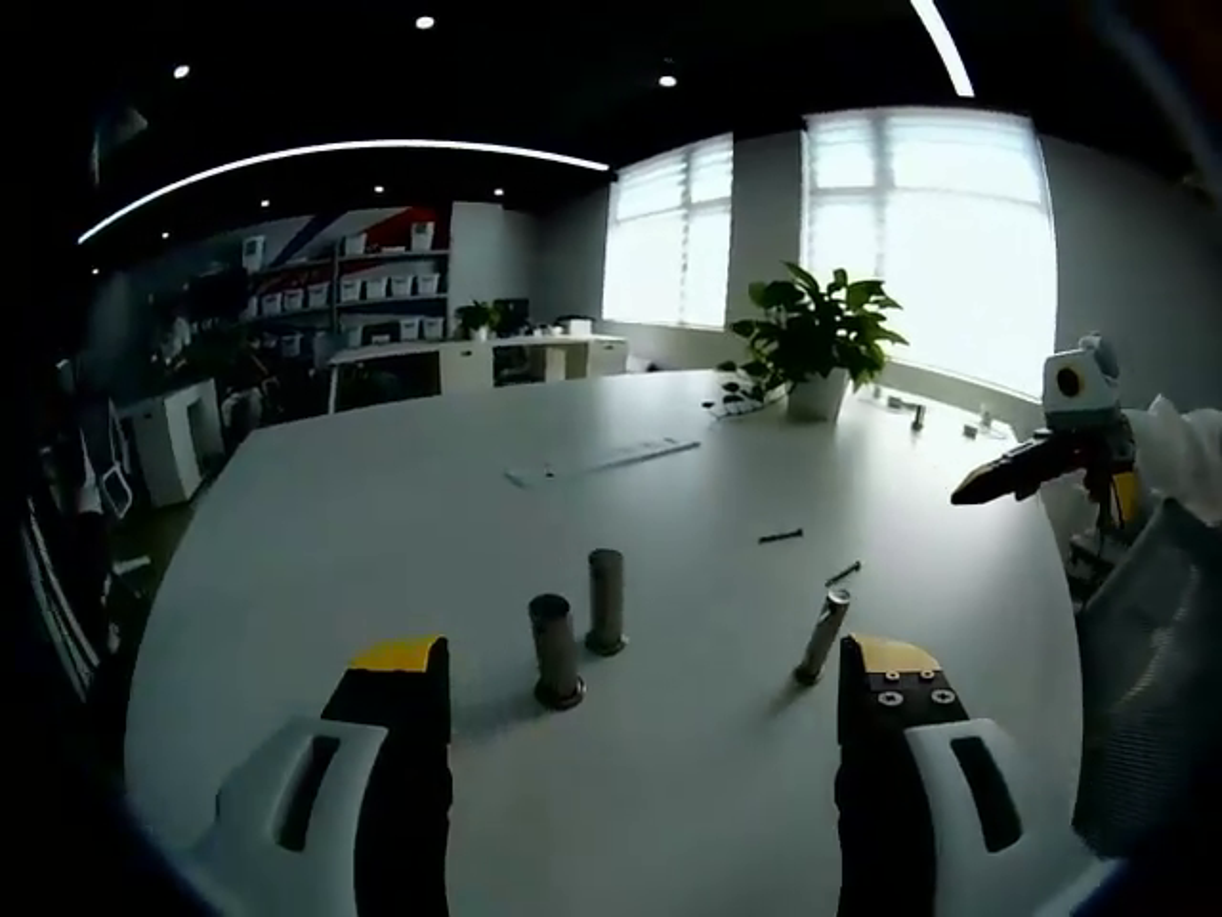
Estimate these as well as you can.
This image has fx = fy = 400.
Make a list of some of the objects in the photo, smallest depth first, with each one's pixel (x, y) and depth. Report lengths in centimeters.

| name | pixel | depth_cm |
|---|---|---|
| metal cylinder pin | [560, 686] | 17.9 |
| metal cylinder pin | [606, 568] | 20.3 |
| green potted plant | [810, 339] | 77.8 |
| white cabinet | [463, 367] | 270.3 |
| white desk | [464, 365] | 270.8 |
| green potted plant | [476, 319] | 304.2 |
| white cabinet | [606, 358] | 328.6 |
| white storage bin | [350, 289] | 370.3 |
| white storage bin | [421, 234] | 395.1 |
| white storage bin | [426, 283] | 430.2 |

